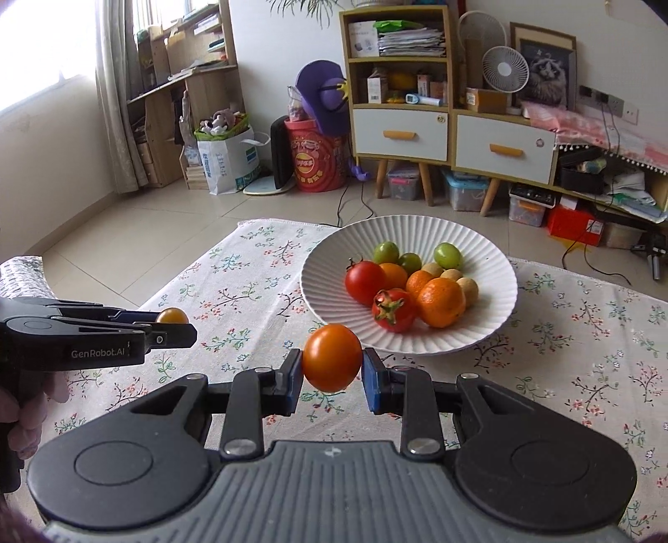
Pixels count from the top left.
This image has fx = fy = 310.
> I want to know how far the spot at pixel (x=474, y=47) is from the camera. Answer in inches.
I'd estimate 29.6 inches.
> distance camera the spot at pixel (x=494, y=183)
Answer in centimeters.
Its depth is about 95.1 centimeters.
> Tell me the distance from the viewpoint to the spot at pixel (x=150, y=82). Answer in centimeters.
I'd estimate 161.7 centimeters.
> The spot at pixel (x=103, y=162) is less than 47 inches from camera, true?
No
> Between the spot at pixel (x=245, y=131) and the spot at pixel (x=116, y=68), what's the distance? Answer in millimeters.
Close to 1128 millimeters.
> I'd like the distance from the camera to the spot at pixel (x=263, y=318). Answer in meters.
Looks like 0.305 meters.
